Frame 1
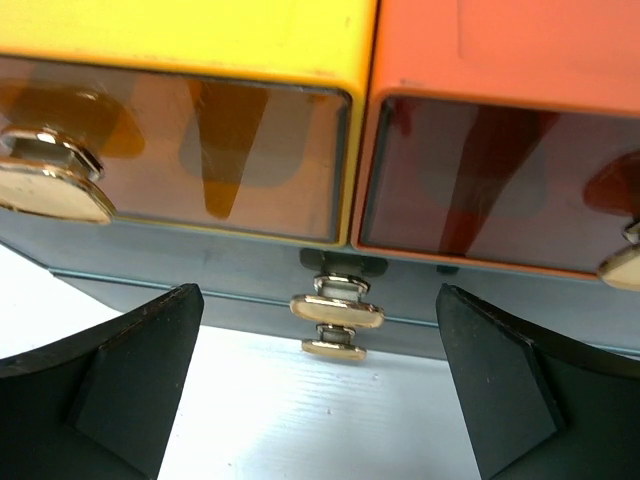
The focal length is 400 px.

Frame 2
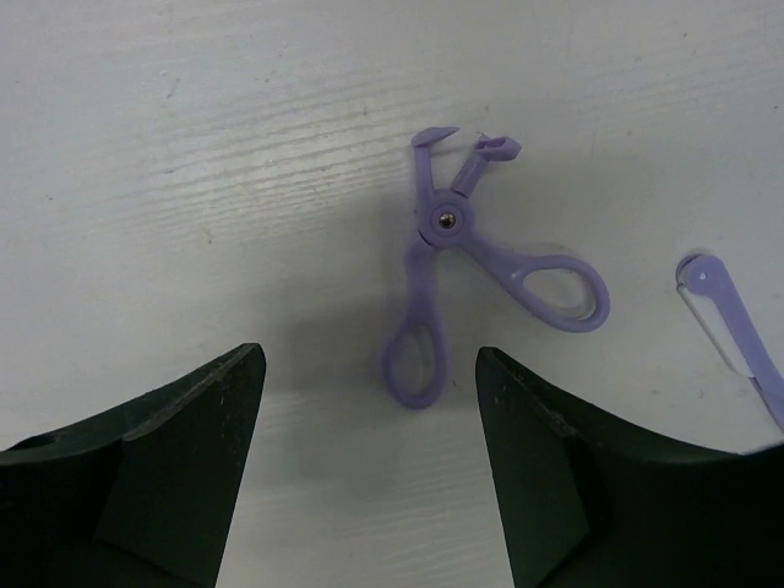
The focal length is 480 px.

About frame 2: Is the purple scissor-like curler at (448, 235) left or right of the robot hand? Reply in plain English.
My answer: right.

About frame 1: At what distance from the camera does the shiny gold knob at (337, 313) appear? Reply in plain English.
Looks like 165 millimeters.

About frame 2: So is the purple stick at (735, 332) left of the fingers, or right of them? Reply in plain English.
Right!

